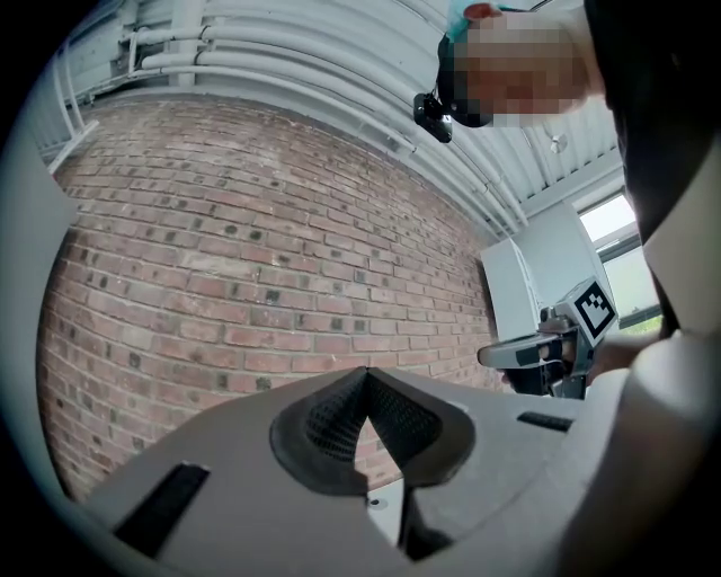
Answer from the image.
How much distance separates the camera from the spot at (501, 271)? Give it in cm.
102.8
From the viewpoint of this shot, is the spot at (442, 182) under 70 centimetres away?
no
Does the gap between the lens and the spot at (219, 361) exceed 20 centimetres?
yes
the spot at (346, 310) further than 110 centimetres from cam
no
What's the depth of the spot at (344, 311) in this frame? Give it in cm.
54.0
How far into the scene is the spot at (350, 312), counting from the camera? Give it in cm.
55.2
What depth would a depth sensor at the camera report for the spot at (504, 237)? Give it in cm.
197.8
